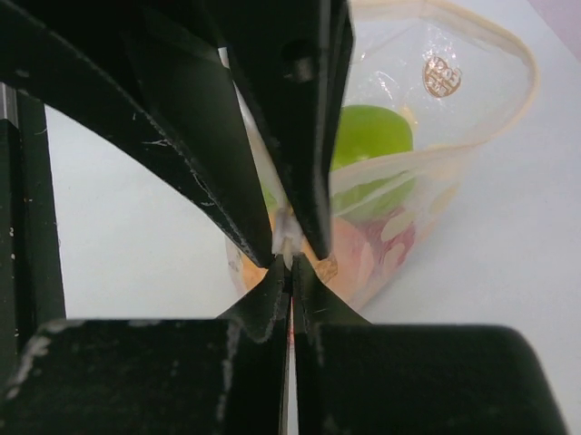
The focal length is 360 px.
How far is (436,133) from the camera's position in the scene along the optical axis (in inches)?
17.08

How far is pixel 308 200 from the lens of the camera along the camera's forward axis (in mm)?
108

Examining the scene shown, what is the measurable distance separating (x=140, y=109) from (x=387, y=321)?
0.317 meters

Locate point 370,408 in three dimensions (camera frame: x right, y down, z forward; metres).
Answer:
(0.006, 0.017, 0.031)

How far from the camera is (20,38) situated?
6.3 cm

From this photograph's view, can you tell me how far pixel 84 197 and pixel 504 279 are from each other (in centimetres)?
45.0

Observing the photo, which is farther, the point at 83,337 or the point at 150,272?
the point at 150,272

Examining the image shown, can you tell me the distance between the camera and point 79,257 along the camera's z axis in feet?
1.166

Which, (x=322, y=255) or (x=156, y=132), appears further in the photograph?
(x=322, y=255)

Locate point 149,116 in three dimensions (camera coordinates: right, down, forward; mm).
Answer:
(-35, -23, 83)

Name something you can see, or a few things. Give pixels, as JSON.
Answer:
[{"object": "green fruit", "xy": [367, 137]}, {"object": "bag", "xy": [436, 82]}, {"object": "zipper strip", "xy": [428, 156]}]

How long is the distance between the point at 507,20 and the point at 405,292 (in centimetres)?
44.9

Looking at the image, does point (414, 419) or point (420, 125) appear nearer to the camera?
point (414, 419)

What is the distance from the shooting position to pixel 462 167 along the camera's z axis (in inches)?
16.11

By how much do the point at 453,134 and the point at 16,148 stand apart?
0.512 metres

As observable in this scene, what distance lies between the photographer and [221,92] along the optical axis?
11.8 cm

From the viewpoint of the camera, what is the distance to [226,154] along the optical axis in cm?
11.4

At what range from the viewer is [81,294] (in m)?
0.342
